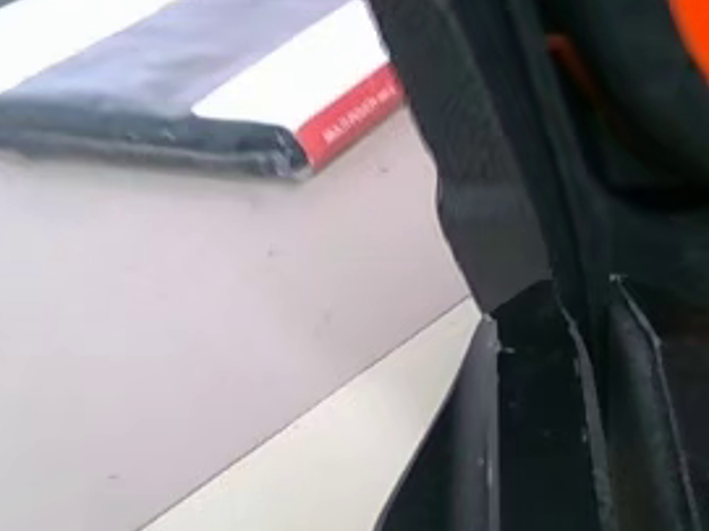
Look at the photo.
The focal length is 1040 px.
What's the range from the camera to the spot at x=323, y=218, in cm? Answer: 29 centimetres
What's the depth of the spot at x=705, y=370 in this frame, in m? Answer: 0.07 metres
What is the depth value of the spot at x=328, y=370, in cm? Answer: 23 centimetres
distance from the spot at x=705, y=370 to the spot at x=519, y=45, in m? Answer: 0.03 metres
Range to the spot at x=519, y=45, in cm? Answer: 8 centimetres
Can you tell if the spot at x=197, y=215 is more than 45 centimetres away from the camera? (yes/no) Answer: no
